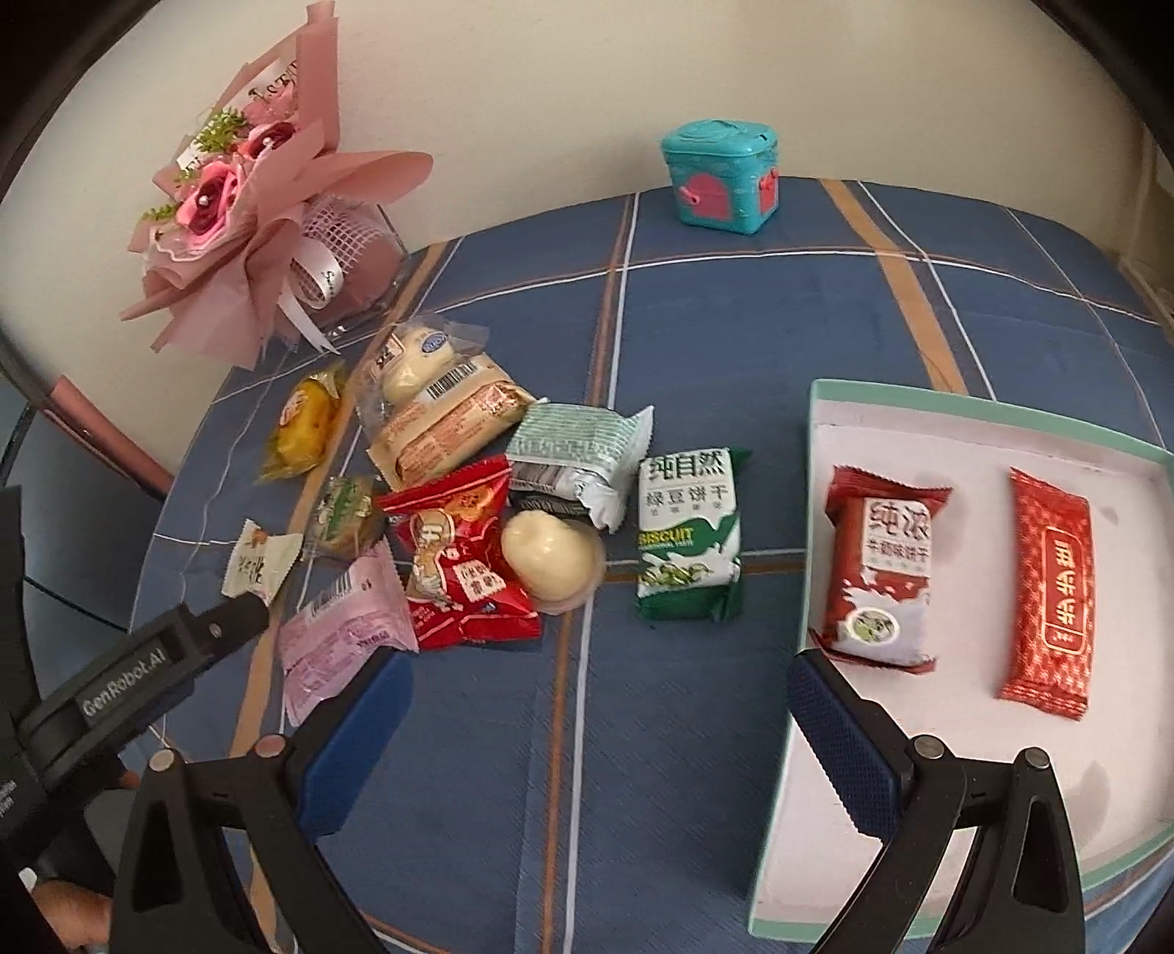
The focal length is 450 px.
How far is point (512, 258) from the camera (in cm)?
36.4
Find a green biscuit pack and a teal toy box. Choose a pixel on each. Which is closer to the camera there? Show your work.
Green biscuit pack: at (687, 536), depth ≈ 17.6 cm
Teal toy box: at (723, 177), depth ≈ 25.6 cm
Compare the depths: 17.6 < 25.6
Answer: green biscuit pack
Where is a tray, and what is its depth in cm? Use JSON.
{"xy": [817, 807], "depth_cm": 13.4}
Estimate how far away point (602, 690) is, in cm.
18.3
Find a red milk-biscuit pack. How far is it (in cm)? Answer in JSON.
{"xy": [885, 569], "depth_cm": 14.5}
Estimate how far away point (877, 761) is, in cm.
6.0
